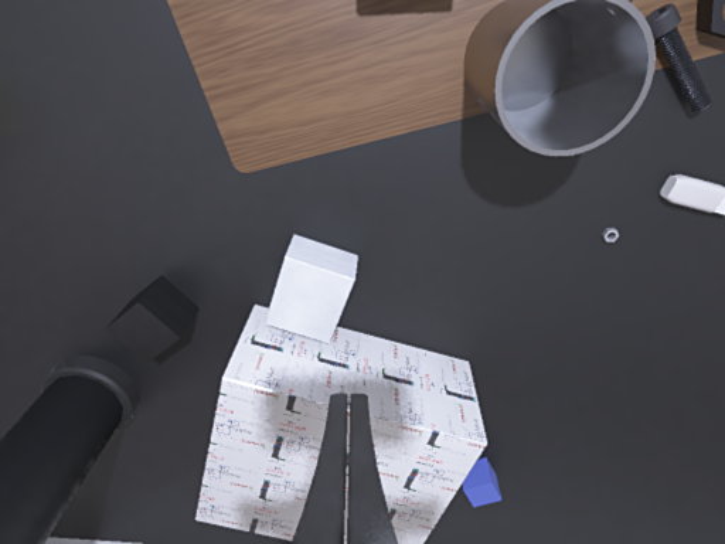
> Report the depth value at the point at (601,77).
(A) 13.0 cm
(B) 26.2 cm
(B)
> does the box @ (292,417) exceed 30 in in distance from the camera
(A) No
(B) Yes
(A)
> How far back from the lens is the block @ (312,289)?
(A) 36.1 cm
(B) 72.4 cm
(A)
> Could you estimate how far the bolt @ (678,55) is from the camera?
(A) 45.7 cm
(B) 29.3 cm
(B)
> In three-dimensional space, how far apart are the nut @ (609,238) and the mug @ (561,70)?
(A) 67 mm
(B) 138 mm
(B)
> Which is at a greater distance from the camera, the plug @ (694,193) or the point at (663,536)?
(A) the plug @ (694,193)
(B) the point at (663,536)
(B)
